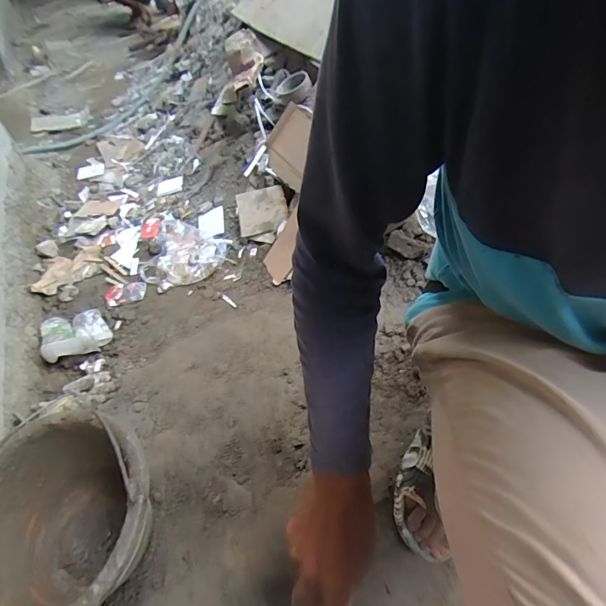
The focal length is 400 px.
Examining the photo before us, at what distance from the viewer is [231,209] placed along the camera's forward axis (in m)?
1.25

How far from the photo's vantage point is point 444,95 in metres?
0.21

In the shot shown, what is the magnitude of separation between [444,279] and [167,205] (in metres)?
1.18

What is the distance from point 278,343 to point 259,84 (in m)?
0.84

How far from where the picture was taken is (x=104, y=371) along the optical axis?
3.087 feet

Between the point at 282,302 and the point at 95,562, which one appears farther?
the point at 282,302

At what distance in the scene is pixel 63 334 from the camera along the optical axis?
1024 millimetres

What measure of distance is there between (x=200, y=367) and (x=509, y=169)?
70.5cm

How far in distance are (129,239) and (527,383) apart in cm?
130.2

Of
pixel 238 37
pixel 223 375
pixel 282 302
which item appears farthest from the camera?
pixel 238 37

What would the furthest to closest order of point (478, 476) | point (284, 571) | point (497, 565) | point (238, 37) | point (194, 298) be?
1. point (238, 37)
2. point (194, 298)
3. point (284, 571)
4. point (478, 476)
5. point (497, 565)

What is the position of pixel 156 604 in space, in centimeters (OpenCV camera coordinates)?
(-18.5, 38.1, 50.2)

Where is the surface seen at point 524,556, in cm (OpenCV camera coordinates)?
(10.8, 12.4, 19.5)

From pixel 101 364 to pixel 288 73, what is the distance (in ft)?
3.13

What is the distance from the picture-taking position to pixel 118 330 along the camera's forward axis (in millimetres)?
1060

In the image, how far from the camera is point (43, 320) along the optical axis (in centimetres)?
106.7

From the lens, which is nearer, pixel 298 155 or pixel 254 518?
pixel 254 518

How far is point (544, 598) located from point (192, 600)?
0.47m

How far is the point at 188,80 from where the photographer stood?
1697 mm

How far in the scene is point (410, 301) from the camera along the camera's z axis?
86.6 centimetres

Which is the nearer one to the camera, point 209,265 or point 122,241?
point 209,265

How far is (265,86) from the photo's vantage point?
1222 mm

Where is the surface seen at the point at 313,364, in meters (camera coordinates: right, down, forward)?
(0.010, 0.063, 0.407)
